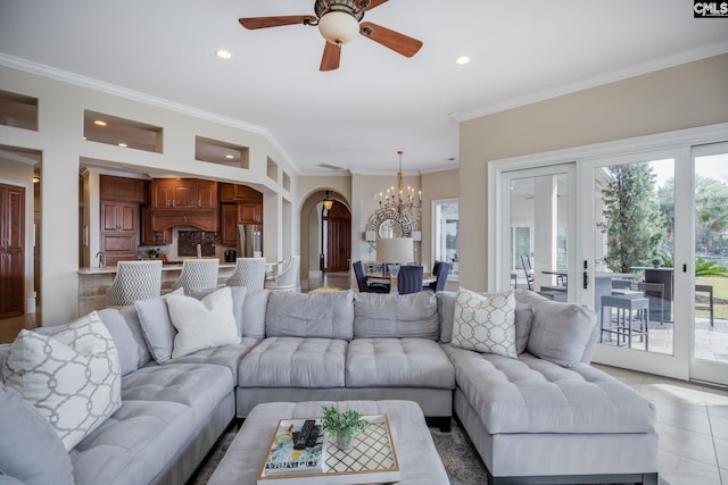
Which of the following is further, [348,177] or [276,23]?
[348,177]

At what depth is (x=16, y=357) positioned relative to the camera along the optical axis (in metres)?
1.35

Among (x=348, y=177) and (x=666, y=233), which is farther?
(x=348, y=177)

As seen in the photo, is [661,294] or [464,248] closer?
[661,294]

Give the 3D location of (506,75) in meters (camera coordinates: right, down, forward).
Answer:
(1.45, -1.70, 3.53)

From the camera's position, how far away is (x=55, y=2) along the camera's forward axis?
2502mm

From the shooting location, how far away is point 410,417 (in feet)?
5.58

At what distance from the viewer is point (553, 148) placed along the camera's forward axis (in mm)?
3861

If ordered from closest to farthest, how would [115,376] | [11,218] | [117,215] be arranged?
[115,376]
[11,218]
[117,215]

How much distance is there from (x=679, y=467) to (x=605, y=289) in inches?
79.8

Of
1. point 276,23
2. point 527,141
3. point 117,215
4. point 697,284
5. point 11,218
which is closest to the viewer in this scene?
point 276,23

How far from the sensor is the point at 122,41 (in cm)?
296

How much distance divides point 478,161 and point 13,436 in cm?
454

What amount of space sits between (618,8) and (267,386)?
3.63 metres

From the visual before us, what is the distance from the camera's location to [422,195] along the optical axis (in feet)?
26.8

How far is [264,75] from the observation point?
3.57 m

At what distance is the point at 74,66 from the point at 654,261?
6.03 m

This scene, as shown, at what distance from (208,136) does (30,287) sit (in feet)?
14.9

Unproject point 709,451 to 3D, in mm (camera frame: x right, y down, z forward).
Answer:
(2099, 1272, 2109)

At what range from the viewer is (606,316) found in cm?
365

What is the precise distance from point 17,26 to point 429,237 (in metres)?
6.93

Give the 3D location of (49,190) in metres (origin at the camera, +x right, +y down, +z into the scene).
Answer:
(-3.21, -0.53, 3.55)

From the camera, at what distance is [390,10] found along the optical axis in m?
2.56
